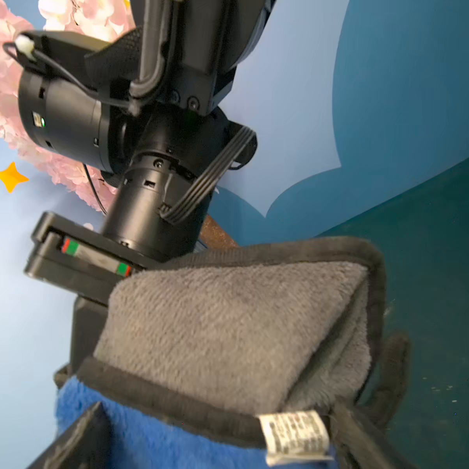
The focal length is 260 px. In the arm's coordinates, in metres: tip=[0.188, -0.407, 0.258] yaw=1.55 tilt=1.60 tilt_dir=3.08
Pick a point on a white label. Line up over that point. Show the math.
White label: at (295, 432)
Going straight down, the gripper lands at: (216, 404)
Offset right in the image: about 0.022 m
Offset up in the image: about -0.015 m
Image right, in the arm's axes = (cos(yaw), sin(yaw)) = (cos(1.55), sin(1.55)) = (0.021, 1.000)
Image up, in the arm's axes = (-sin(yaw), cos(yaw)) = (-1.000, 0.021)
Move = offset right * image right + offset up * image up = 0.022 * (0.021, 1.000) + (-0.015) * (-1.000, 0.021) = (0.015, 0.022) m
New position = tip + move = (0.188, -0.407) + (0.015, 0.022) = (0.203, -0.385) m
Distance to move = sqrt(0.015^2 + 0.022^2) = 0.027 m
Already lined up (within 0.02 m)? 0.027 >= 0.02, so no
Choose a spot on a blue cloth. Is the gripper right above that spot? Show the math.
Blue cloth: at (149, 443)
Going straight down, the gripper lands at: (216, 404)
Offset right in the image: about -0.012 m
Offset up in the image: about -0.015 m
Image right, in the arm's axes = (cos(yaw), sin(yaw)) = (cos(1.55), sin(1.55)) = (0.021, 1.000)
Image up, in the arm's axes = (-sin(yaw), cos(yaw)) = (-1.000, 0.021)
Move = offset right * image right + offset up * image up = -0.012 * (0.021, 1.000) + (-0.015) * (-1.000, 0.021) = (0.015, -0.012) m
New position = tip + move = (0.188, -0.407) + (0.015, -0.012) = (0.203, -0.419) m
Distance to move = sqrt(0.015^2 + (-0.012)^2) = 0.019 m
Lined up (within 0.02 m)? 0.019 < 0.02, so yes
